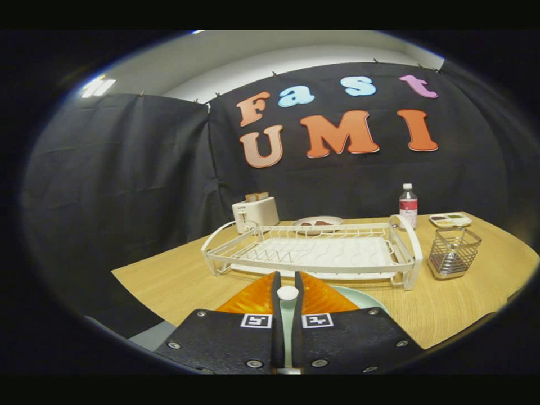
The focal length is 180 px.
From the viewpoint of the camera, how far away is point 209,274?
444mm

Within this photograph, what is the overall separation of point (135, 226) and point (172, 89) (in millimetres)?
1781

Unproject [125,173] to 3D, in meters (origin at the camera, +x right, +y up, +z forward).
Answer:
(-0.758, 0.182, 0.730)

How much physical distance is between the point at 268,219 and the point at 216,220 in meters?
0.459

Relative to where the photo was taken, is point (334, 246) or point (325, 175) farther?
point (325, 175)

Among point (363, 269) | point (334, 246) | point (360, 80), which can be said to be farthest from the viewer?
point (360, 80)

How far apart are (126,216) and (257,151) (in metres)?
0.818

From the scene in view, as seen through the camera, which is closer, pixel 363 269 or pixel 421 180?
pixel 363 269

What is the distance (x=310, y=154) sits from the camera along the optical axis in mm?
848

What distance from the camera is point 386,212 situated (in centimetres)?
71.0

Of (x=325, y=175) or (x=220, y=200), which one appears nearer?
(x=325, y=175)

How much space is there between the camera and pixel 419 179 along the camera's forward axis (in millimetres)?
614

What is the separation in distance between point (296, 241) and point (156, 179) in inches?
32.97

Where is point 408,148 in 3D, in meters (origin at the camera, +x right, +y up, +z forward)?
(0.609, 0.287, 0.620)

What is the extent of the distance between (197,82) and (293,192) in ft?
5.162

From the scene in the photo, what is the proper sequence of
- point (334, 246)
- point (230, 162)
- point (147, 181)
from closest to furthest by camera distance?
point (334, 246), point (147, 181), point (230, 162)

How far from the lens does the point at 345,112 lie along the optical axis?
0.732 metres

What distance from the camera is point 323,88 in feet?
2.470

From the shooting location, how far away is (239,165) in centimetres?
104.7

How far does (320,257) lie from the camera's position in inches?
17.15

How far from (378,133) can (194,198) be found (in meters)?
1.084

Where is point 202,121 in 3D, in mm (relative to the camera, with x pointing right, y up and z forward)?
(-485, 656, 1128)

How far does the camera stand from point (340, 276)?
1.067ft
